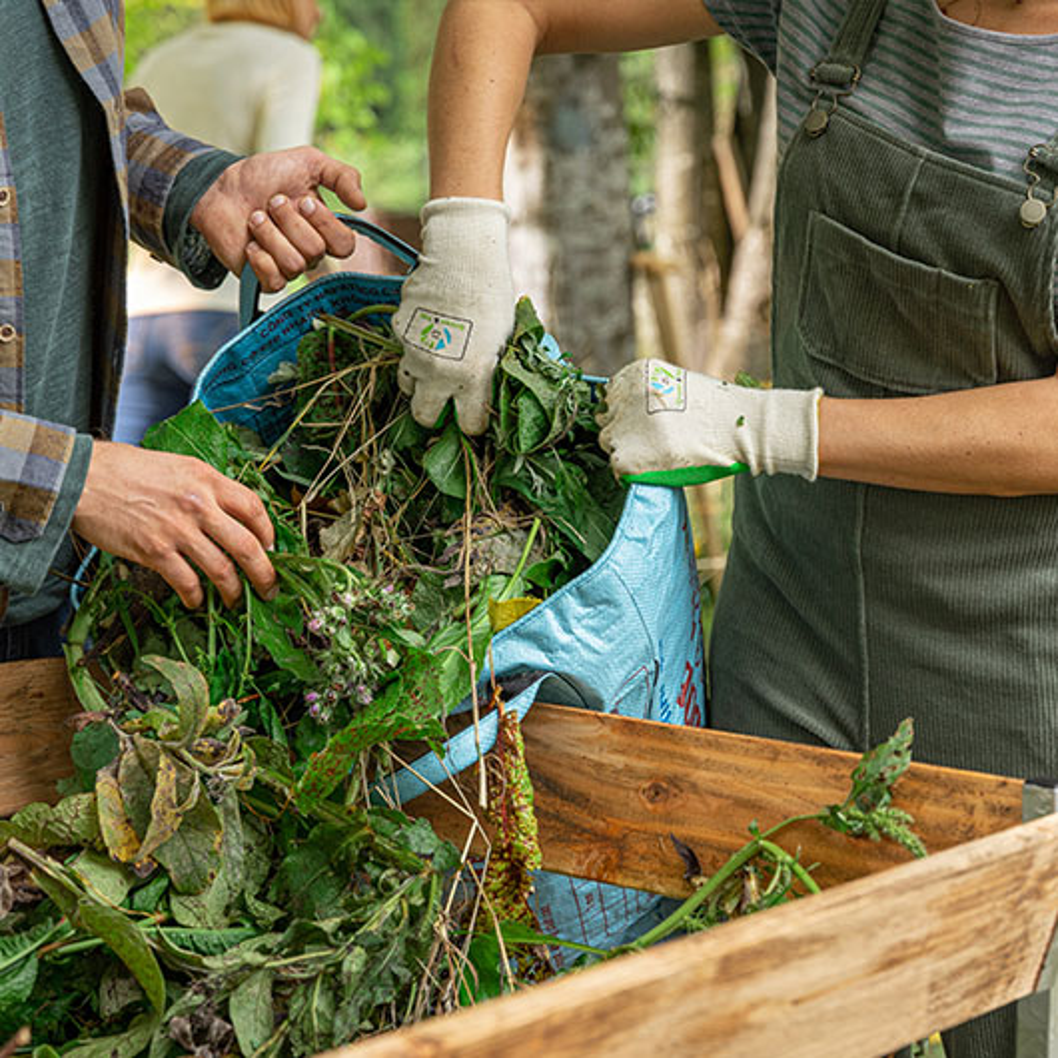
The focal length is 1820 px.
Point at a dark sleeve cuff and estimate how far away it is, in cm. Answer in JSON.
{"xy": [180, 218], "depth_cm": 152.7}
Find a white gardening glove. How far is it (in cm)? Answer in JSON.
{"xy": [456, 310], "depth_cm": 141.0}
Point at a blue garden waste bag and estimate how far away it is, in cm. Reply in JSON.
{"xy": [559, 637], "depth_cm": 129.6}
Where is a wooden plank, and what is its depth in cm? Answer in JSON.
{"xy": [713, 801], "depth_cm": 124.8}
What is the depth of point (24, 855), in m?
1.21
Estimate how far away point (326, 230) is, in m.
1.49
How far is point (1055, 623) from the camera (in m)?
1.39
